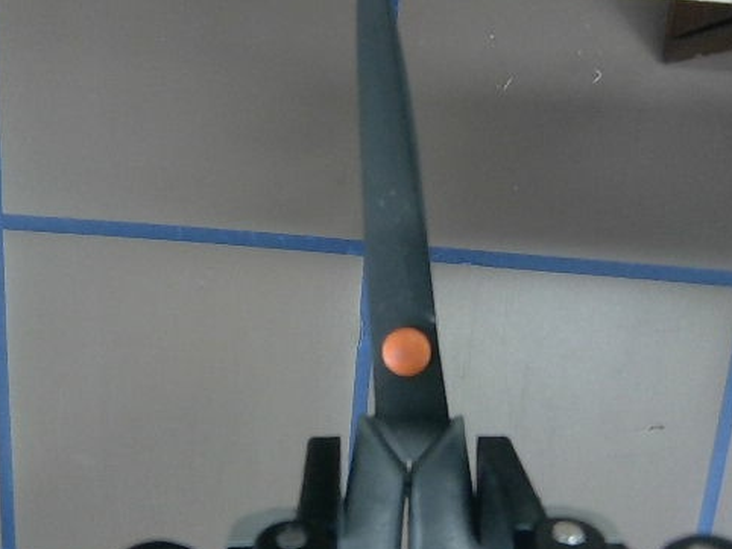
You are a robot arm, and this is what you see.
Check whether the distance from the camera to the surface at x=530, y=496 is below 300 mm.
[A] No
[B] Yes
[B]
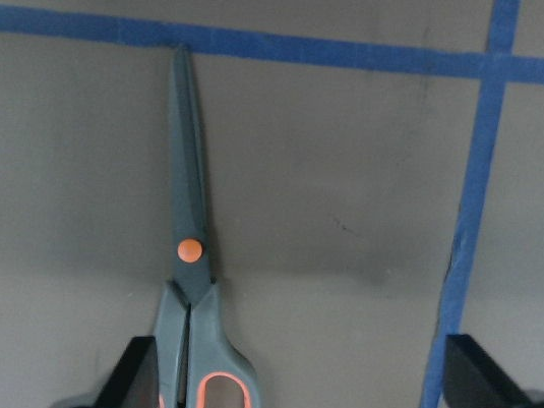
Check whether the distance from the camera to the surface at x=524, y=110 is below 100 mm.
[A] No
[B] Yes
[A]
